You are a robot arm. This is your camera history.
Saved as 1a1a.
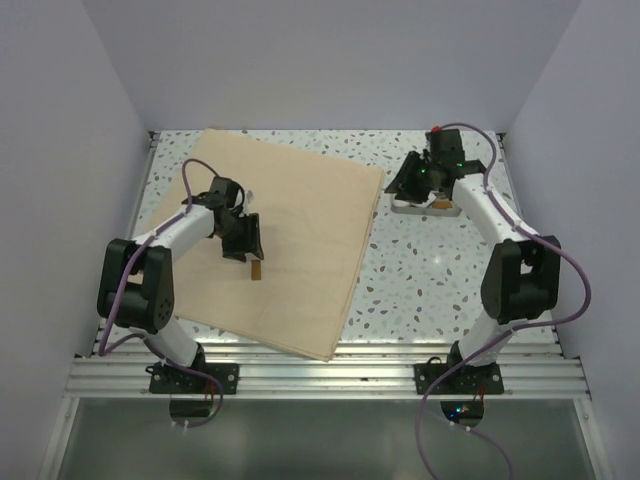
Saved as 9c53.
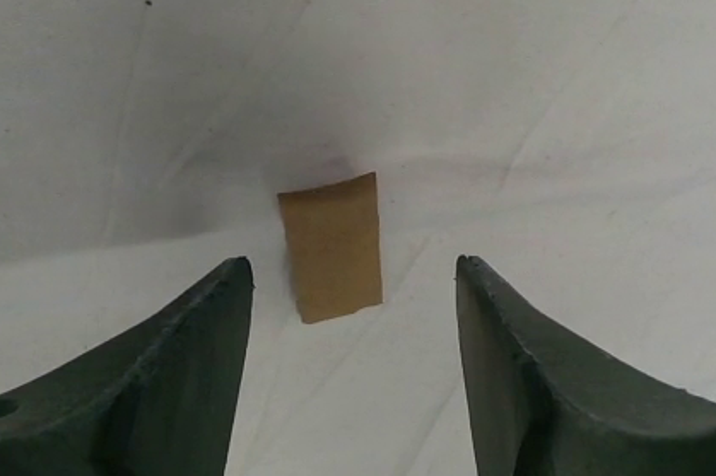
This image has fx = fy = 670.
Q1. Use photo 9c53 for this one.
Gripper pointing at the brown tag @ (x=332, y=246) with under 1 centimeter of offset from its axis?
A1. No

